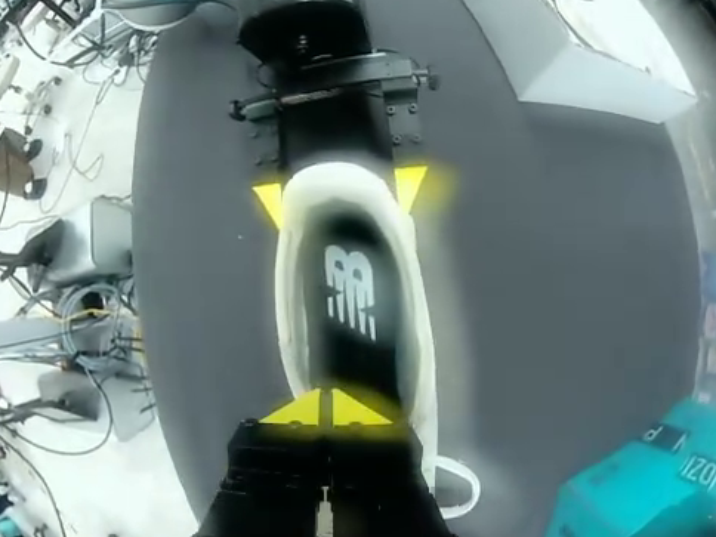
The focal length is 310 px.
| measured depth of the dark insole seen at (354,306) | 19.1 cm |
| more remote of point (295,85) and point (463,31) | point (463,31) |
| camera range to point (567,363) | 23.0 cm |
| distance from camera to point (96,314) | 74.6 cm |
| line length point (463,31) to point (96,314) | 115.3 cm |
| point (450,457) distance from lens | 22.5 cm |
